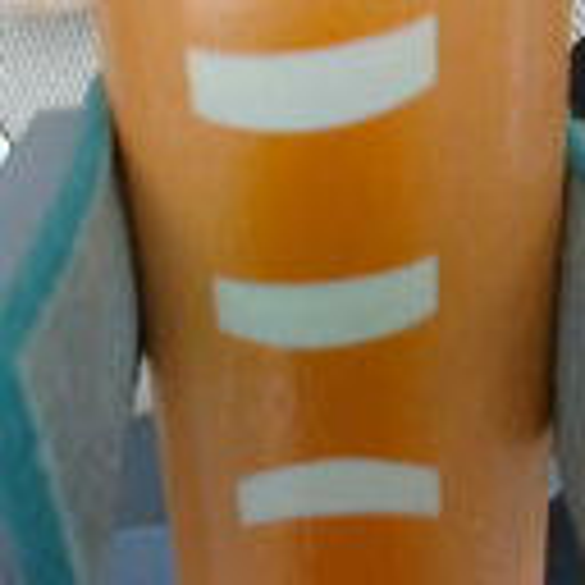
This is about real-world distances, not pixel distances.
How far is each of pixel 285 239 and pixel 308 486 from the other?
3.0cm

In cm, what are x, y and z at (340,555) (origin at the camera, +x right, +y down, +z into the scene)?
(0.8, 3.0, 8.8)

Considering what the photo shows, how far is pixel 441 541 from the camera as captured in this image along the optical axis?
9.0 cm

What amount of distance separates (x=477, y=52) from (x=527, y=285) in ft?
0.094

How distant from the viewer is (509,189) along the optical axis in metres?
0.079

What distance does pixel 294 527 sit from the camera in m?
0.088

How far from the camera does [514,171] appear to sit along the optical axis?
0.259ft

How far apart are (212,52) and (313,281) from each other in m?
0.026

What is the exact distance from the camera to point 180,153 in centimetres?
7.7

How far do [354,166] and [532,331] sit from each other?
0.038 metres

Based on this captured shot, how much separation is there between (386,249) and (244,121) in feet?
0.075

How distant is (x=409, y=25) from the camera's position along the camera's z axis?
6.8cm

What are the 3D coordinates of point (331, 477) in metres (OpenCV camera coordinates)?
(0.006, 0.021, 0.085)

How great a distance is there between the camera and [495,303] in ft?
0.271

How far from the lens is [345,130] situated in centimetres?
7.0

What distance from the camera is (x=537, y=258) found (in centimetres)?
8.6

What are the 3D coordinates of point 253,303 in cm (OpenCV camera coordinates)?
(-0.5, 0.1, 7.9)

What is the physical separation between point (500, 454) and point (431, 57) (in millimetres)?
49
